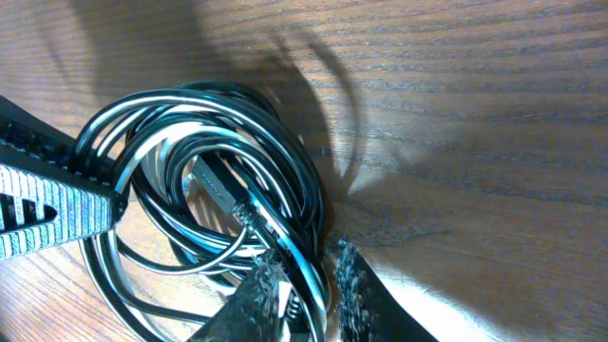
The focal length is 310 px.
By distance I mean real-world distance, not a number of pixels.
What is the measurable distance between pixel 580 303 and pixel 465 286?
0.086 feet

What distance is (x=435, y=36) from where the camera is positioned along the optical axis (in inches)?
3.53

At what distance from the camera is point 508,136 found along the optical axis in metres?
0.083

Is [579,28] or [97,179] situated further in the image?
[97,179]

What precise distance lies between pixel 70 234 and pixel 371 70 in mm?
108

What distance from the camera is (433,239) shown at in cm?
9.6

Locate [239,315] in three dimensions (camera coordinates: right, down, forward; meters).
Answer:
(-0.012, 0.029, 0.061)

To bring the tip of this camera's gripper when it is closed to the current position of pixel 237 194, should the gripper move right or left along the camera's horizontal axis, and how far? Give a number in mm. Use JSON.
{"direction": "left", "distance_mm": 21}

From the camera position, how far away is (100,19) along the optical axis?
0.557 feet

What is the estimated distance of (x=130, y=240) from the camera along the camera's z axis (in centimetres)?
17.7

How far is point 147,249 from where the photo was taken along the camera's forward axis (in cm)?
17.0

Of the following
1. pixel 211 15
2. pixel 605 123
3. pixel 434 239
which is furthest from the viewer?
pixel 211 15

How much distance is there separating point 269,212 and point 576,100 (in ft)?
0.285

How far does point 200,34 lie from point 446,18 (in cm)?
9.9

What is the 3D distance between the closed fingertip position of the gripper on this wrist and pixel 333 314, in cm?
3.1

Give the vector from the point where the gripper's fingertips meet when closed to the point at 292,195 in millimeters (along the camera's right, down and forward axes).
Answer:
(-3, -26, 6)

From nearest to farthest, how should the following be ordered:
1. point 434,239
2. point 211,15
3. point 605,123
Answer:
point 605,123, point 434,239, point 211,15

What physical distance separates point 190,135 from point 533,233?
106 millimetres

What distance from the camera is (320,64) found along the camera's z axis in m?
0.108

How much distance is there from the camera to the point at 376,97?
3.93 inches

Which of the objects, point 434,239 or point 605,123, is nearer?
point 605,123

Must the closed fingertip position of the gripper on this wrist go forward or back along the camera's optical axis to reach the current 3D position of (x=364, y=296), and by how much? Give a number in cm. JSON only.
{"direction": "back", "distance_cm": 2.7}

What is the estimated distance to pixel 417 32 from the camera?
0.092m

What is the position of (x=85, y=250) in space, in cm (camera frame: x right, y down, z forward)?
(-7.6, 2.9, 10.8)

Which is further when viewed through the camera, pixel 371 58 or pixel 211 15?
pixel 211 15

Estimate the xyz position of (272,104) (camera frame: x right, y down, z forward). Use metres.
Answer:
(-0.011, -0.025, 0.120)

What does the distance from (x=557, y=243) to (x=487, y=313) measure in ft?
0.091
